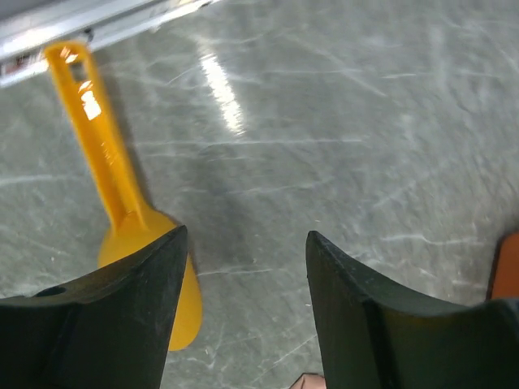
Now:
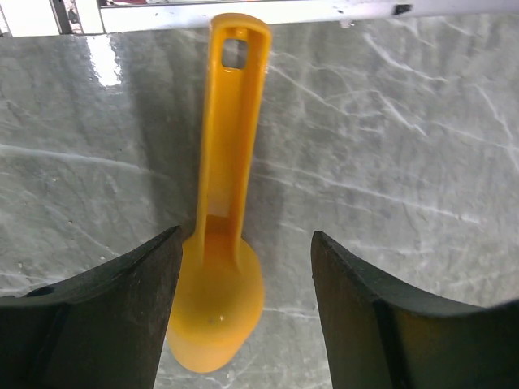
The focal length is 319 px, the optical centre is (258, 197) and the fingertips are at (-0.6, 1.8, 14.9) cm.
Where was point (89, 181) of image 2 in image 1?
[21, 197]
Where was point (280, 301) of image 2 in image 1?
[218, 262]
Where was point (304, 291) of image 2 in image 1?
[235, 247]
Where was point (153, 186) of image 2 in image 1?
[69, 188]
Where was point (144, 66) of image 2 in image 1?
[29, 103]
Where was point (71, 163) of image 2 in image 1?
[4, 187]
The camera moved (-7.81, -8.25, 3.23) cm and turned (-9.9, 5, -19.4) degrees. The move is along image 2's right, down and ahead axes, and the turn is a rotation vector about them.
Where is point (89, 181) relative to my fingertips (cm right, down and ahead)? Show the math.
Match in image 1: (21, 197)
Lens distortion: small
With the camera's turn undone = (21, 197) rotated by (9.9, -5, 19.4) degrees = (-10, 47)
Disparity in y = 47 - 181 = -134 px
Pixels from centre = 47 - 197 = -150 px
Depth = (focal length * move down - pixels from centre * move ahead) / disparity = (319 * (-8.25) - (-150) * 3.23) / (-134) = (-2631.75 - (-484.5)) / (-134) = -2147.25 / (-134) = 16.0 cm
Right of the camera = (x - centre x) * depth / focal length = (89 - 258) * 16.0 / 319 = -8.5 cm
Down from the camera = (y - centre y) * depth / focal length = (181 - 197) * 16.0 / 319 = -0.8 cm
Offset = (right, down, depth) - fingertips = (-8.5, -0.8, 16.0) - (-0.6, 1.8, 14.9) = (-7.9, -2.6, 1.1) cm
Between the fingers? no
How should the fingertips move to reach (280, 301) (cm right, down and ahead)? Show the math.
Match in image 1: (218, 262)
Lens distortion: small
With the camera's turn undone = (218, 262) rotated by (9.9, -5, 19.4) degrees = (180, 186)
Disparity in y = 186 - 301 = -115 px
Pixels from centre = 186 - 197 = -11 px
Depth = (focal length * move down - pixels from centre * move ahead) / disparity = (319 * (-8.25) - (-11) * 3.23) / (-115) = (-2631.75 - (-35.53)) / (-115) = -2596.22 / (-115) = 22.6 cm
Right of the camera = (x - centre x) * depth / focal length = (280 - 258) * 22.6 / 319 = 1.6 cm
Down from the camera = (y - centre y) * depth / focal length = (301 - 197) * 22.6 / 319 = 7.4 cm
Offset = (right, down, depth) - fingertips = (1.6, 7.4, 22.6) - (-0.6, 1.8, 14.9) = (2.2, 5.6, 7.7) cm
Between the fingers? no
